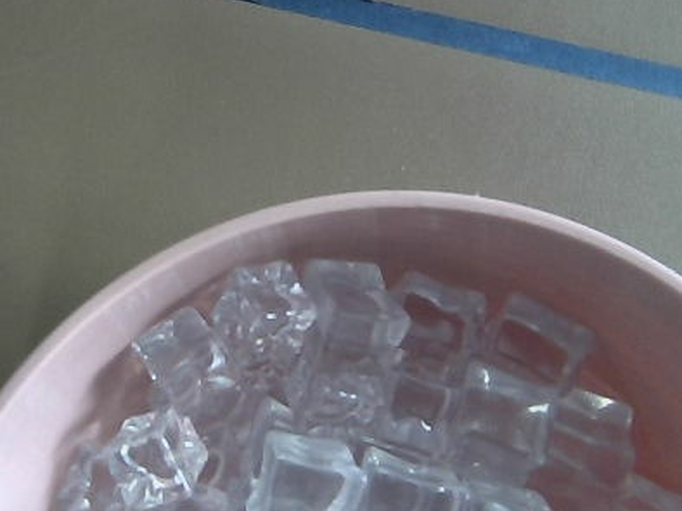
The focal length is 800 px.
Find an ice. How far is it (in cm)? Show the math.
Position in the image: (307, 492)
Endpoints: (258, 478), (355, 508)
Size in pixels = √((355 - 258)² + (508 - 478)²) = 102 px
Actual size ≈ 2.5 cm
Distance from the camera = focal length · actual size / size in pixels = 800 · 2.5 / 102 = 19.6 cm
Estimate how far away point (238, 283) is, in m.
0.200
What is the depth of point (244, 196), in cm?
26.0
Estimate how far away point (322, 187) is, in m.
0.260
